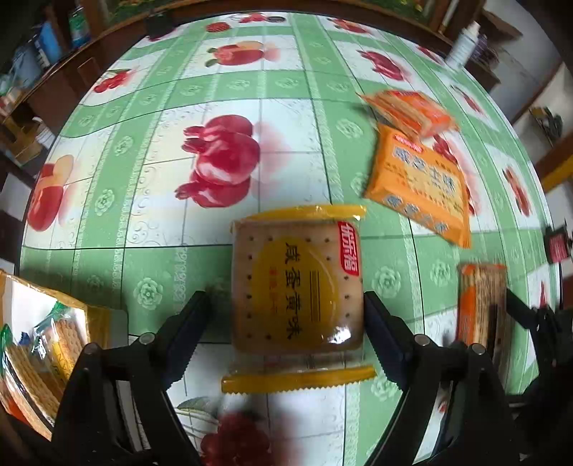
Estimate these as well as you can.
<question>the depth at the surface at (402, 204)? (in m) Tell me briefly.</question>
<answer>Roughly 0.128 meters.</answer>
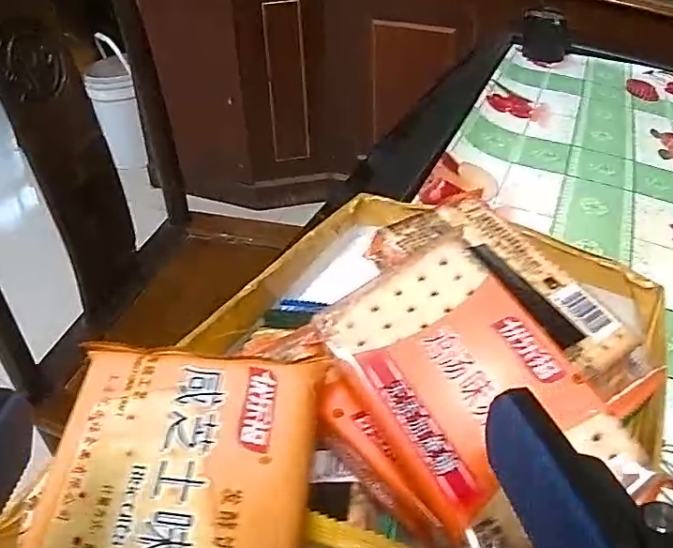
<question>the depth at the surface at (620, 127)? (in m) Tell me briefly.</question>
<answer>Roughly 0.503 meters.</answer>
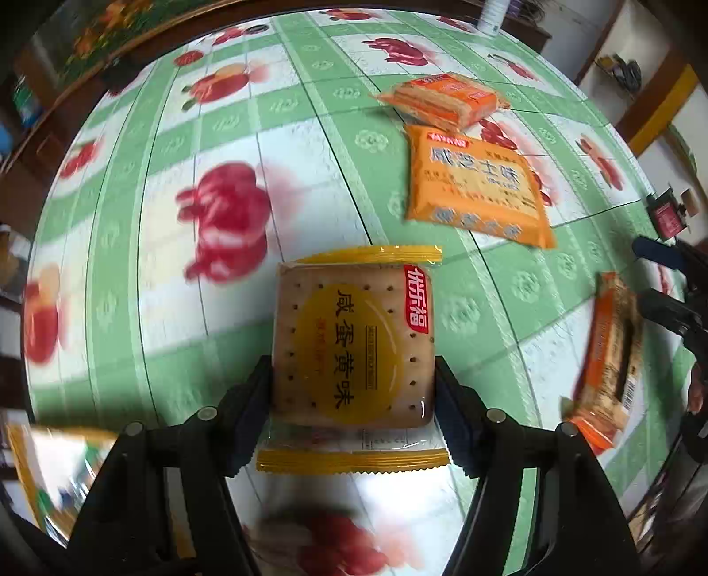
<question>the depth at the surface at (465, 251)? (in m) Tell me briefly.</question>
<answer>Roughly 0.140 meters.</answer>
